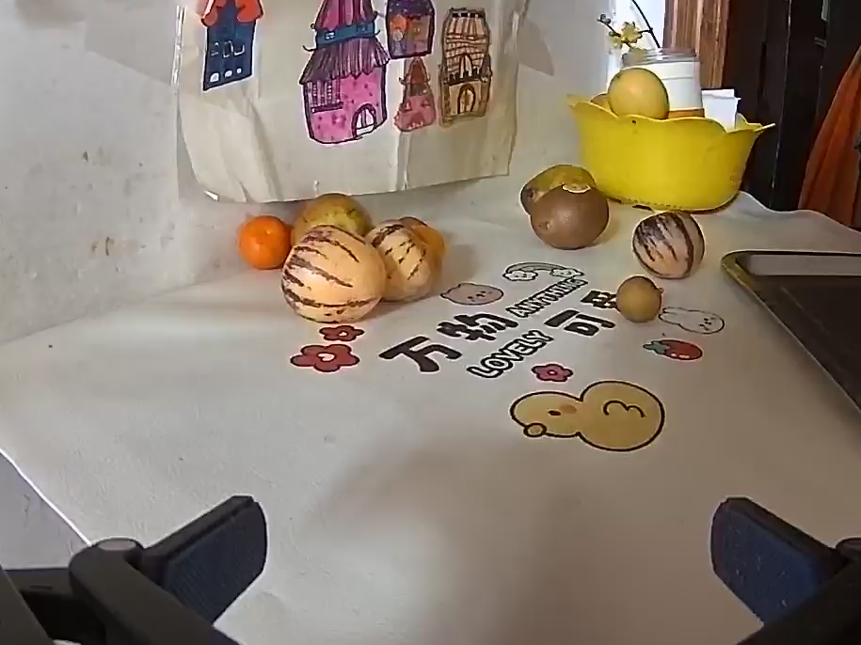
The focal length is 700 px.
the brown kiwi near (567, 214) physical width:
6.0 centimeters
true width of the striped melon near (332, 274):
5.0 centimeters
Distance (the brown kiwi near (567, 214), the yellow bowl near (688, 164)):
19.1 centimeters
